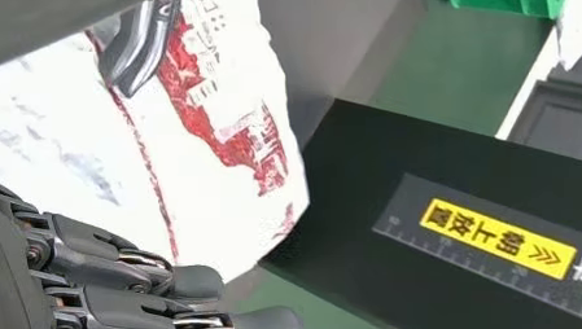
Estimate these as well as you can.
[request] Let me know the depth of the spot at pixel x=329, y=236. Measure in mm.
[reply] about 394 mm
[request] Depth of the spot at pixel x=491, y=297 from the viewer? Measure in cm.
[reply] about 32.5 cm
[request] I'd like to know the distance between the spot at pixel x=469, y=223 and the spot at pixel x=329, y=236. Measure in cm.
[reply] about 9.5 cm
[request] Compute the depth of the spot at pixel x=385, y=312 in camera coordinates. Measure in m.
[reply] about 0.347 m
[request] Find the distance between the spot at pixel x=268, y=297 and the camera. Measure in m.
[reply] about 0.498 m
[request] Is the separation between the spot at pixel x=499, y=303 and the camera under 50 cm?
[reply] yes
